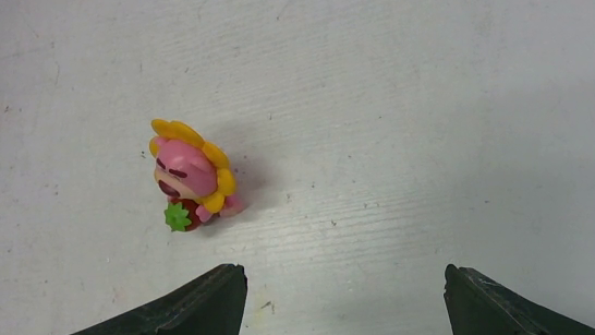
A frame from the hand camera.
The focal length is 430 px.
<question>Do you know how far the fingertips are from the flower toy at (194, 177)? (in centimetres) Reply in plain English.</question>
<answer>The gap between the jaw tips and the flower toy at (194, 177) is about 10.7 cm.</answer>
